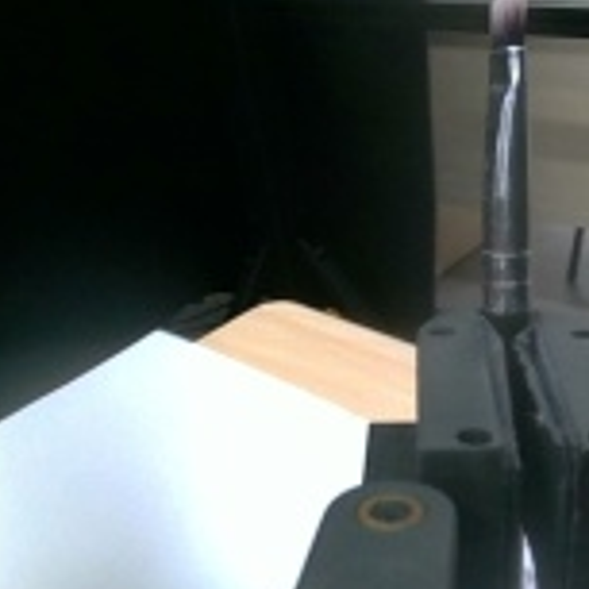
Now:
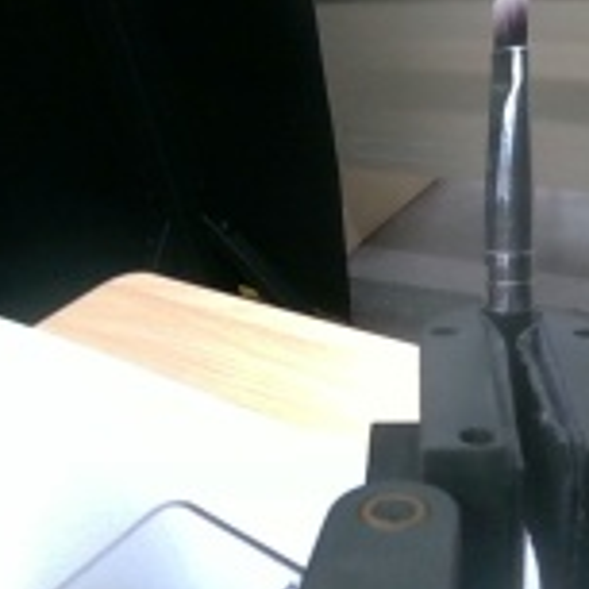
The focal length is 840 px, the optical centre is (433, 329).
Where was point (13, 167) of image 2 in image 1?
[139, 184]
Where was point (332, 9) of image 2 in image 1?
[444, 54]
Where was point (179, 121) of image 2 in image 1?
[289, 150]
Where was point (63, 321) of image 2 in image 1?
[215, 338]
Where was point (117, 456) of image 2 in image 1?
[282, 464]
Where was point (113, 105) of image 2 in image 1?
[231, 132]
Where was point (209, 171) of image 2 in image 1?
[312, 198]
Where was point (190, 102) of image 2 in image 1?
[302, 133]
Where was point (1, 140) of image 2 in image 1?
[132, 159]
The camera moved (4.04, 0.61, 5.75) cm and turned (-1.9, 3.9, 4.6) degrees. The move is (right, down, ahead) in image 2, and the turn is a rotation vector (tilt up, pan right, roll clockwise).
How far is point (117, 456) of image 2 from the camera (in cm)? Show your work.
Match in image 1: (282, 464)
Lens distortion: small
Without the rotation = (282, 464) rotated by (1.9, -3.9, -4.6) degrees = (234, 451)
Shift in x = 234 - 117 = 117 px
Pixels from centre = 234 - 433 = -199 px
Depth = (focal length * move right - pixels from centre * move ahead) / shift = (840 * 4.04 - (-199) * 5.75) / 117 = (3393.6 - (-1144.25)) / 117 = 4537.85 / 117 = 38.8 cm
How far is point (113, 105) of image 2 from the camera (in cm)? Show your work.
Match in image 1: (231, 132)
Lens distortion: small
Without the rotation = (231, 132) rotated by (1.9, -3.9, -4.6) degrees = (151, 118)
Shift in x = 151 - 113 = 38 px
Pixels from centre = 151 - 433 = -282 px
Depth = (focal length * move right - pixels from centre * move ahead) / shift = (840 * 4.04 - (-282) * 5.75) / 38 = (3393.6 - (-1621.5)) / 38 = 5015.1 / 38 = 132.0 cm
